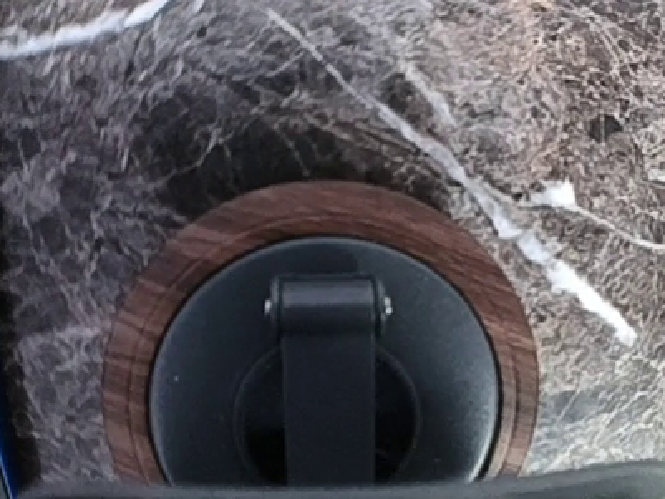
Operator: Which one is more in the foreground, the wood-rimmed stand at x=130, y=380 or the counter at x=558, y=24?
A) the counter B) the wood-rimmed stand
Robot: B
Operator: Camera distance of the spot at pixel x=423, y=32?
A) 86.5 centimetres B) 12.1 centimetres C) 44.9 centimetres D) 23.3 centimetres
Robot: B
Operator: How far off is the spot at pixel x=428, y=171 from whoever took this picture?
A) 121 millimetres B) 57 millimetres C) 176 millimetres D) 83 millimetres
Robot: A
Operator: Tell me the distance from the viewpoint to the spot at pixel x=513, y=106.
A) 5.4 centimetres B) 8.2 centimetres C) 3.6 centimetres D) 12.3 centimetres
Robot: D
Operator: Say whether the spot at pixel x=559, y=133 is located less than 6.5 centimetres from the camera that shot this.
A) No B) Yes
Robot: A
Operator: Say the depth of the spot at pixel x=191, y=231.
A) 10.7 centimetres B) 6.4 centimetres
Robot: A
